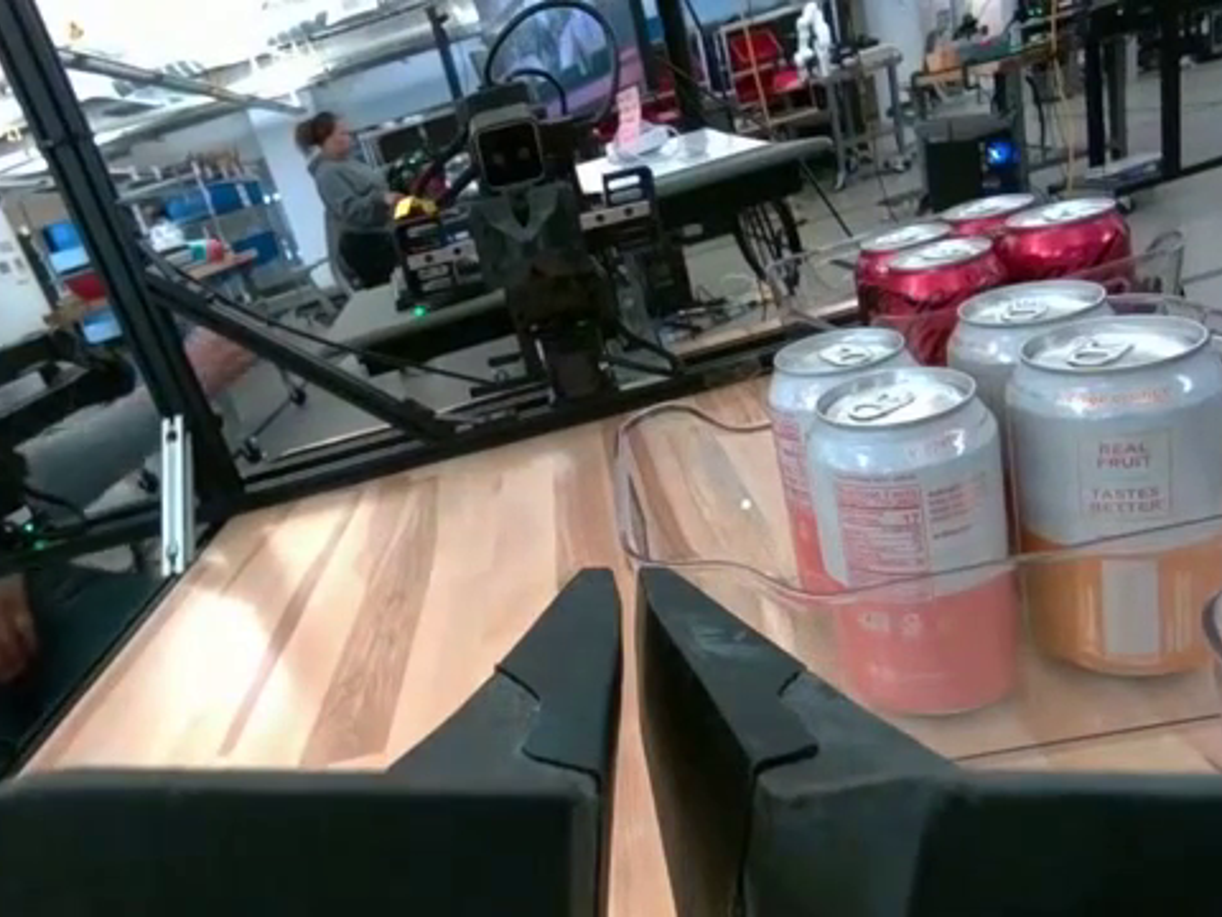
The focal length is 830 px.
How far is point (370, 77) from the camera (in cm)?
456.0
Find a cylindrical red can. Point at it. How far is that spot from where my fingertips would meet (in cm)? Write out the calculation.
Where the fingertips would meet: at (624, 606), depth ≈ 10.9 cm
Cylindrical red can: at (1067, 238), depth ≈ 45.3 cm
Ahead = object depth - fingertip depth = 45.3 - 10.9 = 34.4 cm
Right of the fingertips ≈ 27.9 cm
Down from the fingertips ≈ -14.4 cm
Total distance = sqrt(ahead^2 + right^2 + down^2) = sqrt(34.4^2 + 27.9^2 + (-14.4)^2) = 46.6 cm
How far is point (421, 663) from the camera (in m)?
0.457
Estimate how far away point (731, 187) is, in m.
1.198
